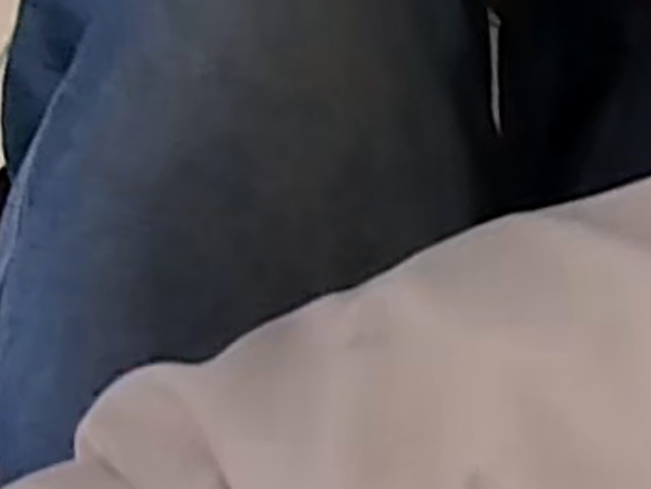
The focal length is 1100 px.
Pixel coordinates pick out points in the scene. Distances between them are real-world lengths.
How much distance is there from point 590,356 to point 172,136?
0.226 meters

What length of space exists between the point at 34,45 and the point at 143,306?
18.3cm

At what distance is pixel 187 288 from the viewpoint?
359mm

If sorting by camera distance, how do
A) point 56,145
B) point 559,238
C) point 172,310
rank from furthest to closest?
point 56,145, point 172,310, point 559,238

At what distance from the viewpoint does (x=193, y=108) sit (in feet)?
1.228

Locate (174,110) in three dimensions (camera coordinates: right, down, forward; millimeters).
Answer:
(-52, -46, 375)

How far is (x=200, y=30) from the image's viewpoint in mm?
378

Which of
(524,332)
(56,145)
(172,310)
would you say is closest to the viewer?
(524,332)

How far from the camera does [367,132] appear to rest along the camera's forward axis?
0.386 meters

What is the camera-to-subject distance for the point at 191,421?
0.193 m

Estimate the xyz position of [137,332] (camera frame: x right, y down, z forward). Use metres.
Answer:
(-0.061, 0.028, 0.361)

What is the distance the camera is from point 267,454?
0.183 m

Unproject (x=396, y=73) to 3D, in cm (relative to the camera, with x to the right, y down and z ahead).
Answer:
(2.5, -6.1, 39.2)

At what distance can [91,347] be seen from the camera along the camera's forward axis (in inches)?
14.42

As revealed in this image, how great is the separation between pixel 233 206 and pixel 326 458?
0.635 feet

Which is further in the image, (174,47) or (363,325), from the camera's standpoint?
(174,47)

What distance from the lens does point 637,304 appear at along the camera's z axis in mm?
180

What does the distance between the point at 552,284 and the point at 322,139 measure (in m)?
0.196

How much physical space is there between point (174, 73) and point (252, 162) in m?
0.043

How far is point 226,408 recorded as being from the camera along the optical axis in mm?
193

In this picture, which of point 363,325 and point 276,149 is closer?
point 363,325

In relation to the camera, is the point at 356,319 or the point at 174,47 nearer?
the point at 356,319

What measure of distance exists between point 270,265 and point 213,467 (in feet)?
0.599
